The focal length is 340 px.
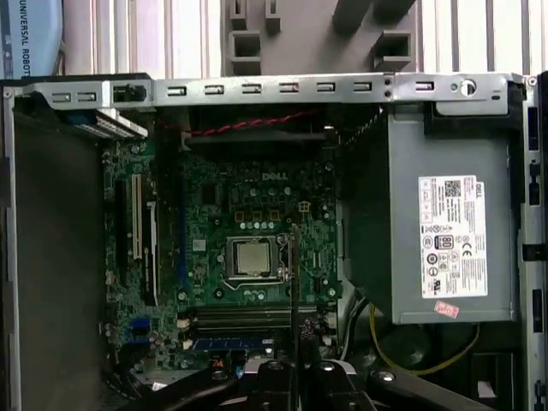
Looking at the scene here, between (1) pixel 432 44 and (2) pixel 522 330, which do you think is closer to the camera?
(2) pixel 522 330

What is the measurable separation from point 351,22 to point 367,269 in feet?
0.847

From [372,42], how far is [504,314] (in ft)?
0.960

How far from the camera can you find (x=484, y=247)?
0.215 m

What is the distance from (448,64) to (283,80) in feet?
0.865

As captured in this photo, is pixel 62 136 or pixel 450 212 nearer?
pixel 450 212

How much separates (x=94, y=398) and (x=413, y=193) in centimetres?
34.6

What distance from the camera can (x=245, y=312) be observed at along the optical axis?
350 millimetres

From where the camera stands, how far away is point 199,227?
0.356 meters

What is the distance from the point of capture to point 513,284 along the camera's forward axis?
21.4 cm

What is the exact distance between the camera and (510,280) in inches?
8.42

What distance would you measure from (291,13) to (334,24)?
4.8 cm

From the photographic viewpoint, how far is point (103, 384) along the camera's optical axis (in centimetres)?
34.3

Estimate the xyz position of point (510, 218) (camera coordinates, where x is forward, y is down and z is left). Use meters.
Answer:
(0.214, 0.005, -0.151)

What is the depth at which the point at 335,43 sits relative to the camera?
0.364 metres

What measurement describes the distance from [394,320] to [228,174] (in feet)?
0.708

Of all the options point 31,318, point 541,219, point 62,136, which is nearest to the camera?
point 541,219

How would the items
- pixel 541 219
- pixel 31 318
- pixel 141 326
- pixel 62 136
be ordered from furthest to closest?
pixel 141 326 → pixel 62 136 → pixel 31 318 → pixel 541 219

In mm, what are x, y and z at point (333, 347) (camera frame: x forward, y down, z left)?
(357, 144, -64)

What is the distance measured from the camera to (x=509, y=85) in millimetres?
203

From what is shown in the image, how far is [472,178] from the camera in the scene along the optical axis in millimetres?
215

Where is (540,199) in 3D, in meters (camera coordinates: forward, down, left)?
(0.206, -0.006, -0.164)
